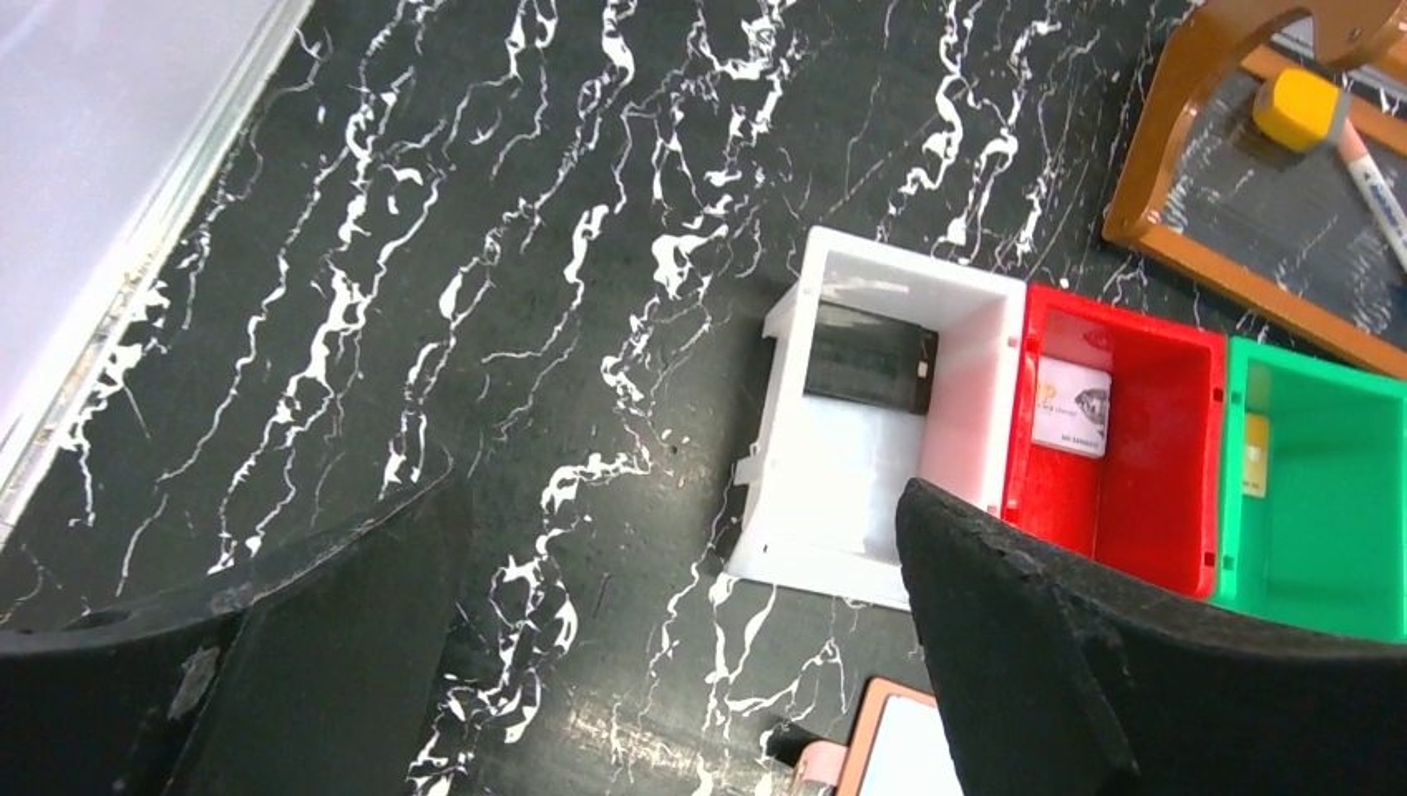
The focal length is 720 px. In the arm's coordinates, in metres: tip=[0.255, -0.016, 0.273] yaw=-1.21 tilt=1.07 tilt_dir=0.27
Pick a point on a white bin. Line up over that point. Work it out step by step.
White bin: pixel (828, 468)
Spot straight below the gripper: (611, 521)
Offset right in the picture ≈ 0.126 m
Offset up in the picture ≈ 0.031 m
Picture right, in the arm's axes = (cos(yaw), sin(yaw)) = (cos(-1.21), sin(-1.21)) = (0.353, -0.936)
Picture up, in the arm's axes = (-sin(yaw), cos(yaw)) = (0.936, 0.353)
Move = offset right · picture right + offset up · picture up = 0.126 · (0.353, -0.936) + 0.031 · (0.936, 0.353) = (0.073, -0.107) m
New position = tip + move = (0.255, -0.016) + (0.073, -0.107) = (0.328, -0.123) m
Distance to move = √(0.073² + (-0.107)²) = 0.130 m
Lined up before the move (within 0.02 m)? 0.130 ≥ 0.02, so no
